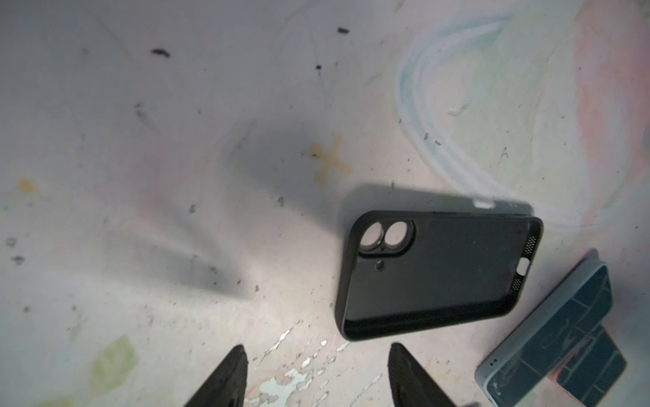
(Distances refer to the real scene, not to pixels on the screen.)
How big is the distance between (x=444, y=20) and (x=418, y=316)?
15.5 centimetres

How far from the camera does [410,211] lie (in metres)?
0.128

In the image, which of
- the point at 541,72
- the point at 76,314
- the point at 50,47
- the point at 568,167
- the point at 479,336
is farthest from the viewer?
the point at 479,336

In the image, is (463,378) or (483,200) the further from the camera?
(463,378)

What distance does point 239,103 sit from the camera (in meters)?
0.091

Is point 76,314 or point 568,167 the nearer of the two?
point 76,314

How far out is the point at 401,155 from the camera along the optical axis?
12.0 cm

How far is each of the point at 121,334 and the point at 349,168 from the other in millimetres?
125

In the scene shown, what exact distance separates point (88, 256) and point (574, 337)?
367mm

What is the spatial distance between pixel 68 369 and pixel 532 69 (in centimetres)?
27.2

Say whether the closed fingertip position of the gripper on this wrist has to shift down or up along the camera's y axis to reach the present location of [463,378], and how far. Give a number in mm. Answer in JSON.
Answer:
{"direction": "down", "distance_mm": 75}

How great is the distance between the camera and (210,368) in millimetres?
119

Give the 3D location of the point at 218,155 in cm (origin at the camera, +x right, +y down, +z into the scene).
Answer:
(-4.0, -2.6, 9.4)

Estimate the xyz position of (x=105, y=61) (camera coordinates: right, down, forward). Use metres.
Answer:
(-0.070, -0.050, 0.076)

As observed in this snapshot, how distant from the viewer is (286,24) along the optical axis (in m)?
0.088

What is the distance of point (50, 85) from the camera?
7.4 centimetres

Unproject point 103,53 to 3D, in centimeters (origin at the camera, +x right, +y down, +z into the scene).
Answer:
(-7.0, -5.2, 7.5)

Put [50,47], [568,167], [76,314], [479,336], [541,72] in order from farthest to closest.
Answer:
[479,336]
[568,167]
[541,72]
[76,314]
[50,47]

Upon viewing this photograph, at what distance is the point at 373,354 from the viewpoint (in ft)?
0.508

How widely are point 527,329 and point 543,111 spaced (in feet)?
0.537

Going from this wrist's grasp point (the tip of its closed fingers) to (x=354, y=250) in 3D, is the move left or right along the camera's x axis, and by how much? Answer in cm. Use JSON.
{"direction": "right", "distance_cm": 2.0}

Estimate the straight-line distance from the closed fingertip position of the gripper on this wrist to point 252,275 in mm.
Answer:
44

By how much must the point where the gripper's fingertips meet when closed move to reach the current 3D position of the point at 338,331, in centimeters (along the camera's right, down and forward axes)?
(1.4, 1.1, 4.5)

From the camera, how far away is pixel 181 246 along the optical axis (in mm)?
99

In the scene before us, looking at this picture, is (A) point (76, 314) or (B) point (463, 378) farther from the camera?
(B) point (463, 378)

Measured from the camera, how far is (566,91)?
0.142 meters

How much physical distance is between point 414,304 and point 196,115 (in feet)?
0.508
